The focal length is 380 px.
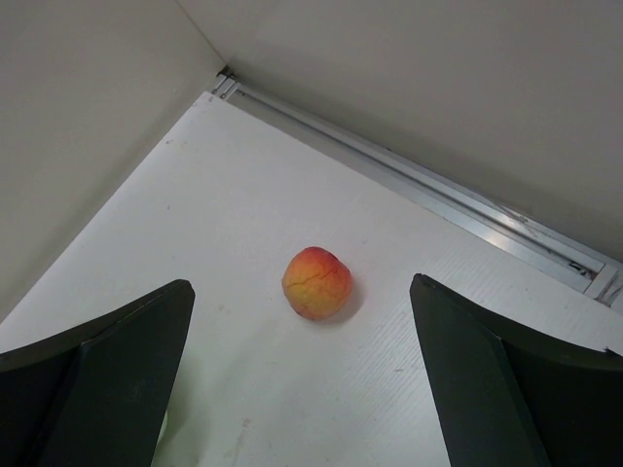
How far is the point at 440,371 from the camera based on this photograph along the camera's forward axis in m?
0.113

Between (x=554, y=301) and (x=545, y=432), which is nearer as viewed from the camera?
(x=545, y=432)

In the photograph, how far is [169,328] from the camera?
126 mm

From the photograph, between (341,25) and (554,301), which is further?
(341,25)

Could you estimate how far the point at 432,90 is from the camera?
34.0cm

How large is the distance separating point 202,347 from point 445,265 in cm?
27.7

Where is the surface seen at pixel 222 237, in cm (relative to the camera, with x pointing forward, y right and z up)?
(49.2, -11.7, -0.1)

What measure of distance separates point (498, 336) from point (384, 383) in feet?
0.907

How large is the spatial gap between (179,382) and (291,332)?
0.145 meters

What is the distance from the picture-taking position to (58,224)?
0.633 m

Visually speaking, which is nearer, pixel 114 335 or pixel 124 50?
pixel 114 335

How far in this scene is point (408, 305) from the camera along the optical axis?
1.173ft

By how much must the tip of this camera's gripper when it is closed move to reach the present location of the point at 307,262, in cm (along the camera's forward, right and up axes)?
(20.0, -0.1, -0.4)

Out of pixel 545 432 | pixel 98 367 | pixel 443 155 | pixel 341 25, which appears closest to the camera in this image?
pixel 545 432

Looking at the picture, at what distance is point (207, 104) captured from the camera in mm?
637

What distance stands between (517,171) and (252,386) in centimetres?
32.9

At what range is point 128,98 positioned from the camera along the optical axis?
60.8cm

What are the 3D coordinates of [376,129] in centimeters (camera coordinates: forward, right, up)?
(47.7, 7.9, 13.3)

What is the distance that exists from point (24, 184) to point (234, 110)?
335mm

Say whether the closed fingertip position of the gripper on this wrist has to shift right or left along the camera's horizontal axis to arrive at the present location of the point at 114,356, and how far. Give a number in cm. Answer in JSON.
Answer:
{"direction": "left", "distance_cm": 4.3}

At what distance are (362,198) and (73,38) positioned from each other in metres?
0.461

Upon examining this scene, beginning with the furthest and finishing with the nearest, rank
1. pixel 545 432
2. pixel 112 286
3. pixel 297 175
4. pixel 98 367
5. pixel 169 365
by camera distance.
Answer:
pixel 112 286, pixel 297 175, pixel 169 365, pixel 98 367, pixel 545 432

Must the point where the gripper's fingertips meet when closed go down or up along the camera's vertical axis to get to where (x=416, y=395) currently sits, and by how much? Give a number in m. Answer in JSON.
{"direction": "down", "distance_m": 0.115}

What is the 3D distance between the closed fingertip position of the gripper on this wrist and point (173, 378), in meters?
0.055

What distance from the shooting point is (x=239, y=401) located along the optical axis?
38.6cm

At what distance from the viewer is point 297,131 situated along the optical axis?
539mm

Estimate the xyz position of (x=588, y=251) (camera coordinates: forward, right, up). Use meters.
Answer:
(0.337, 0.245, -0.013)
